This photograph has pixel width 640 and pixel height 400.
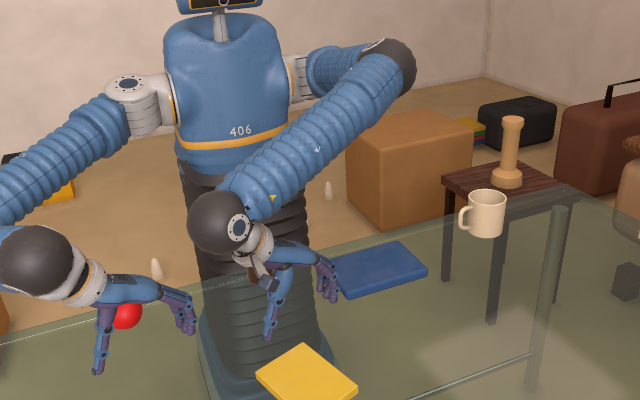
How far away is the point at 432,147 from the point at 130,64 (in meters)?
2.566

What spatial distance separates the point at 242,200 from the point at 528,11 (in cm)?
462.6

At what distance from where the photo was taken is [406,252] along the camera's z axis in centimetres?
123.1

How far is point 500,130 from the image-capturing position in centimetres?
353.7

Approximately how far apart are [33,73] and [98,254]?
184.6 cm

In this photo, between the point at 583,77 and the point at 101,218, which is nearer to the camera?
the point at 101,218

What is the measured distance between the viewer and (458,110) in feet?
14.651

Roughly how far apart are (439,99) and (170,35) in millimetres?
3783

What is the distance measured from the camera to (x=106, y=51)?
12.990 feet

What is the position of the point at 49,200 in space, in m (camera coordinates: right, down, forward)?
(-1.695, 0.003, 3.329)

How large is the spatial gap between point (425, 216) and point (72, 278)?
2.331 m

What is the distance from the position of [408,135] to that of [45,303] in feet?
6.241

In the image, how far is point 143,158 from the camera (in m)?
3.929

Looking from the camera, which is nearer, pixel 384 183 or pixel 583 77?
pixel 384 183

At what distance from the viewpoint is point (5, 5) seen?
3610 mm

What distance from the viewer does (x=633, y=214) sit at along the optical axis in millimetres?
1942

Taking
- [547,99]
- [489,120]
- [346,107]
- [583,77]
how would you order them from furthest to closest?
[547,99], [583,77], [489,120], [346,107]

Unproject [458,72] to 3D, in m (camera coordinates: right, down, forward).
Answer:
(1.357, -1.249, 5.205)

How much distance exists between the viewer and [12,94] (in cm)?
384.5

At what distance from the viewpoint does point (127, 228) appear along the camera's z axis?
118.20 inches

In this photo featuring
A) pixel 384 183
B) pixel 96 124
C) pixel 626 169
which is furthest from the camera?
pixel 384 183

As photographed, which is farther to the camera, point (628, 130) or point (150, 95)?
point (628, 130)

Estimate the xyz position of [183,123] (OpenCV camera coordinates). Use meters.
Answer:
(-0.350, -0.196, 1.364)
